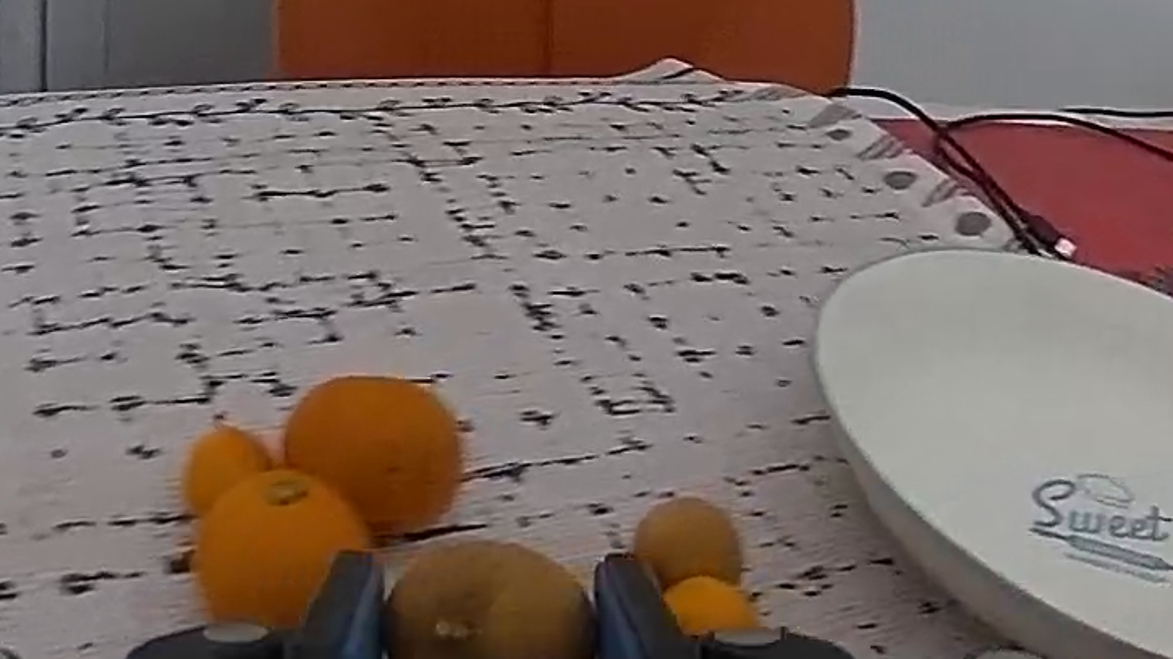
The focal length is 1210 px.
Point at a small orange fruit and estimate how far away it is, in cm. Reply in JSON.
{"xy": [269, 541], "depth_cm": 23.9}
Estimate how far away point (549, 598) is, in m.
0.134
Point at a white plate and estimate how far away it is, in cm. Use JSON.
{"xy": [1024, 416], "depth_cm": 35.7}
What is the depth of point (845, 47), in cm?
90.0
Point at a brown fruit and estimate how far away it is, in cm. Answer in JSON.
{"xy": [486, 629], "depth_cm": 13.2}
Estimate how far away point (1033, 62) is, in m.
1.076
